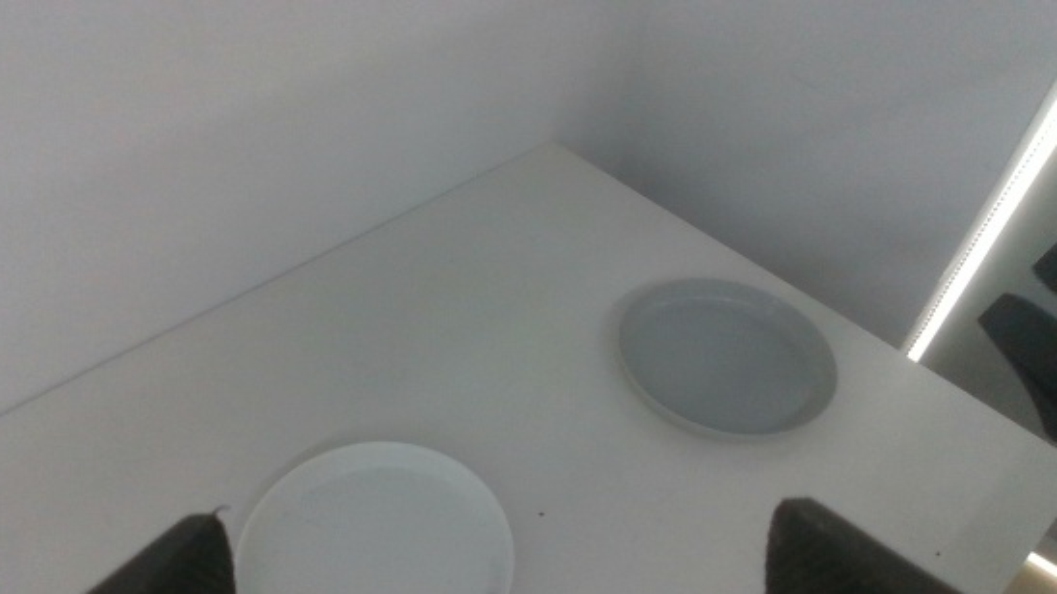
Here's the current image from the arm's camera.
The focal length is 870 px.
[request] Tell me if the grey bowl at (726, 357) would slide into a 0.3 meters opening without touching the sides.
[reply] Yes.
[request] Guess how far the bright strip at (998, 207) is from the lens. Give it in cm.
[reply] 81.0 centimeters.
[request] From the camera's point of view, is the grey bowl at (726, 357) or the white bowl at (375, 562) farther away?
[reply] The grey bowl.
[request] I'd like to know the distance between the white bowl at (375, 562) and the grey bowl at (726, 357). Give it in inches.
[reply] 13.8 inches.
